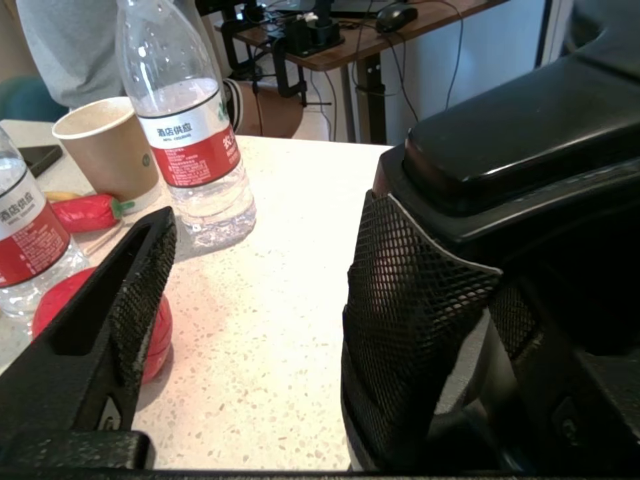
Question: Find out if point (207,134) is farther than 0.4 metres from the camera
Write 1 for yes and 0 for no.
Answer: 0

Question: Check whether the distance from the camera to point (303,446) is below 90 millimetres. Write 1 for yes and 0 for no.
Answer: 0

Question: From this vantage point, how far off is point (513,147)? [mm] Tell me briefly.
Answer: The distance between the lens and point (513,147) is 81 millimetres.

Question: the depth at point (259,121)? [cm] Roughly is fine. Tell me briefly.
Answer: From the lens, point (259,121) is about 108 centimetres away.

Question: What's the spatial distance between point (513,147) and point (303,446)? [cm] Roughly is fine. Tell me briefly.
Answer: Between point (513,147) and point (303,446), the distance is 20 centimetres.

